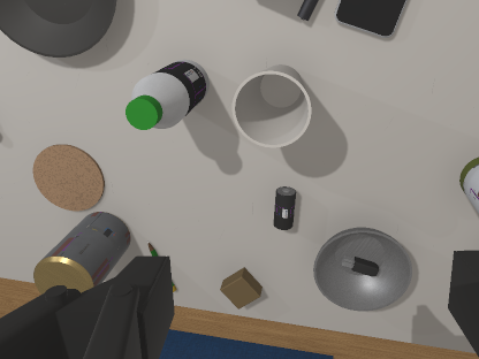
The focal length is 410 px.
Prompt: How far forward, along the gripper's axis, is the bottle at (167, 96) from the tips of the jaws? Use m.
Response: 0.288 m.

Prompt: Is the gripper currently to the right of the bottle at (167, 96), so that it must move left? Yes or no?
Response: Yes.

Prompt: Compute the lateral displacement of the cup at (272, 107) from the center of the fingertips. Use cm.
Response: Left 1.3 cm.

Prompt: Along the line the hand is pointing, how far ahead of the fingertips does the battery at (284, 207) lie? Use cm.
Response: 37.6 cm.

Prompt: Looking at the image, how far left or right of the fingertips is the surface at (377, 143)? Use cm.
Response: Right 11.5 cm.

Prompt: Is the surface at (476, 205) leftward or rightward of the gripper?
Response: Right.

